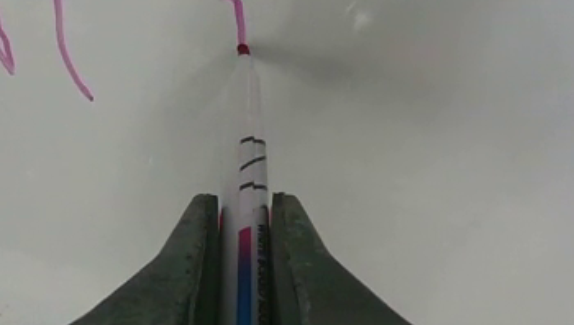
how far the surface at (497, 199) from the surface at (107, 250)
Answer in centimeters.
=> 13.1 centimeters
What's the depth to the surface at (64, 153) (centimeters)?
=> The camera is 22.3 centimeters from the surface at (64, 153).
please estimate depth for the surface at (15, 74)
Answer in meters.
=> Looks like 0.207 meters.
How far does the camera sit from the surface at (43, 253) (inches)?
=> Looks like 9.9 inches.
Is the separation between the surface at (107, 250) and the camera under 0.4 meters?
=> Yep
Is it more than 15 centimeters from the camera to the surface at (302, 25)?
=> Yep
